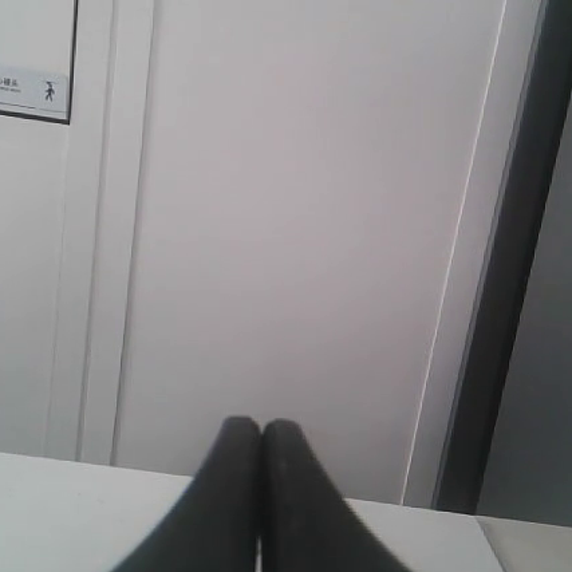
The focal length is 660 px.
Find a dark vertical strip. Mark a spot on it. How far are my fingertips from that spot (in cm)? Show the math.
Where the fingertips would meet: at (257, 466), depth ~ 12.0 cm
Dark vertical strip: at (517, 253), depth ~ 90.2 cm
Ahead = object depth - fingertip depth = 90.2 - 12.0 = 78.2 cm
Right of the fingertips ~ 35.0 cm
Down from the fingertips ~ -8.3 cm
Distance = sqrt(ahead**2 + right**2 + down**2) = sqrt(78.2**2 + 35.0**2 + (-8.3)**2) = 86.1 cm
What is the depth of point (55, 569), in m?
0.58
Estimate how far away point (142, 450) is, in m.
1.10
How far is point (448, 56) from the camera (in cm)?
91.8
